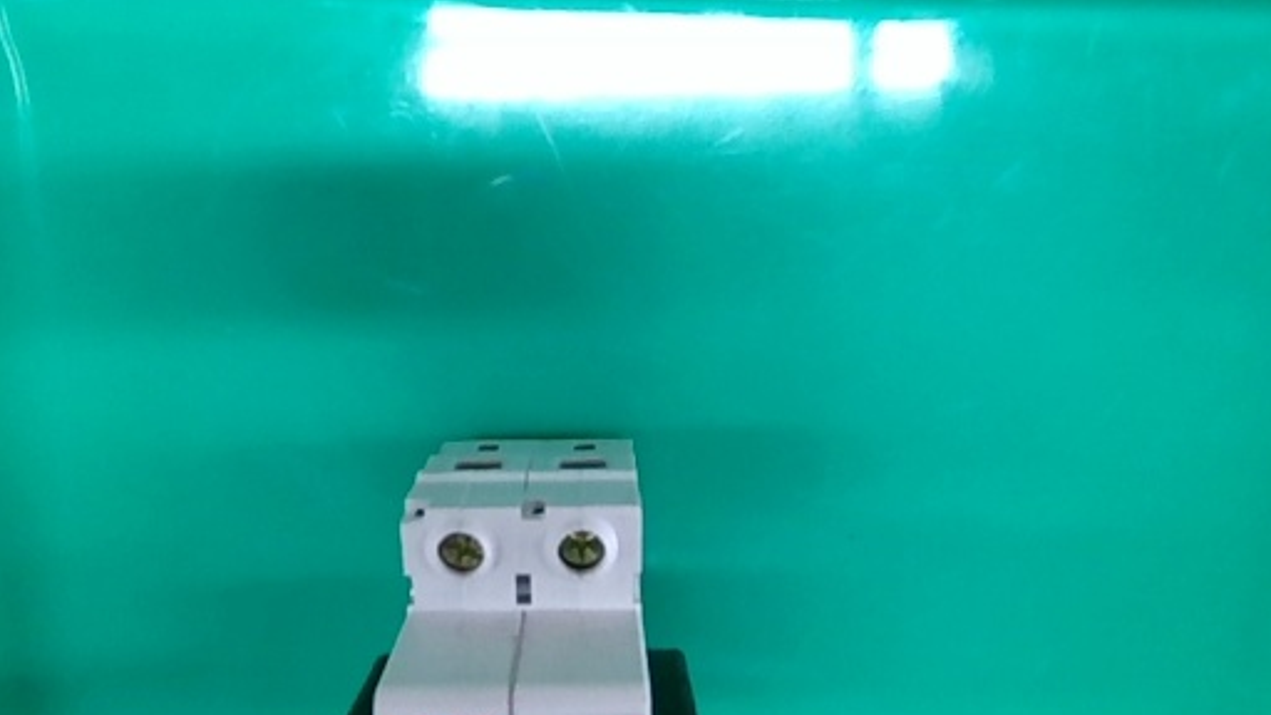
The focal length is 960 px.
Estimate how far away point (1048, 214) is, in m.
0.180
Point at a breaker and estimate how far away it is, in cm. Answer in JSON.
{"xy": [517, 691], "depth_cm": 12.7}
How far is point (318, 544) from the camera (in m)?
0.192
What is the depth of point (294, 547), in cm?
19.2
